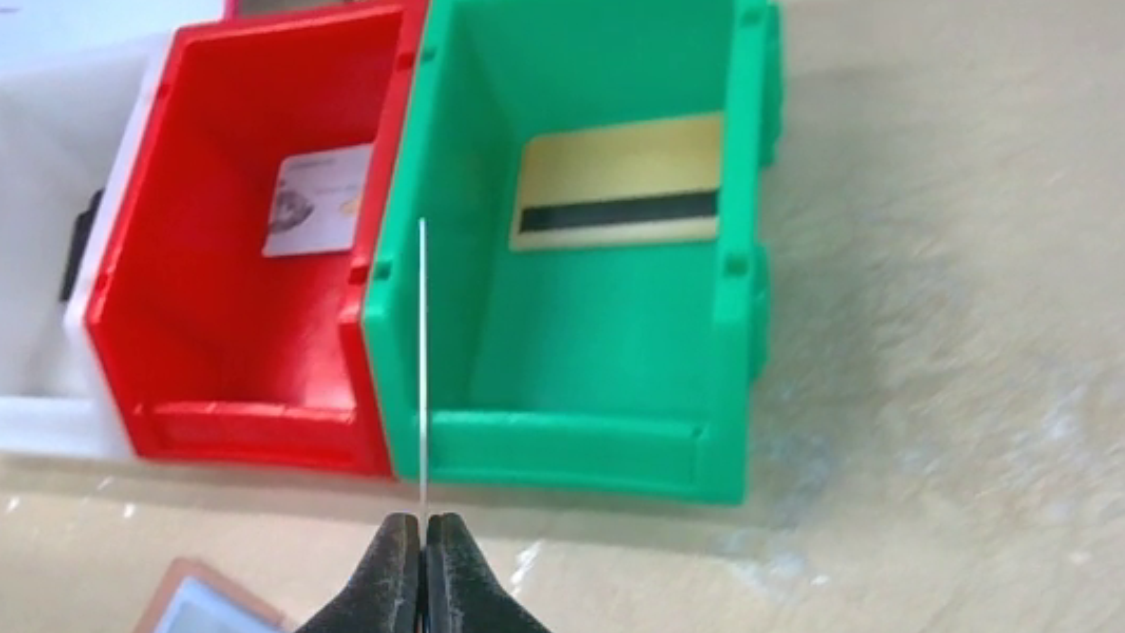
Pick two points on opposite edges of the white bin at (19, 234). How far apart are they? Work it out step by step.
Physical size ≈ 18.2 cm
Endpoints: (0, 451), (35, 64)
Size in pixels = sqrt((35 - 0)^2 + (451 - 64)^2) = 389 px
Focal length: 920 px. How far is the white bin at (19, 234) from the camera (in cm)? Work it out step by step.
Depth = focal length * physical size / size in pixels = 920 * 18.2 / 389 = 43.0 cm
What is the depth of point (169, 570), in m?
0.390
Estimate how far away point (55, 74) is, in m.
0.424
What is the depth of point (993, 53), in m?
0.334
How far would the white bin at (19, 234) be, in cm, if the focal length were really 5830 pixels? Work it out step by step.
Depth = focal length * physical size / size in pixels = 5830 * 18.2 / 389 = 272.8 cm
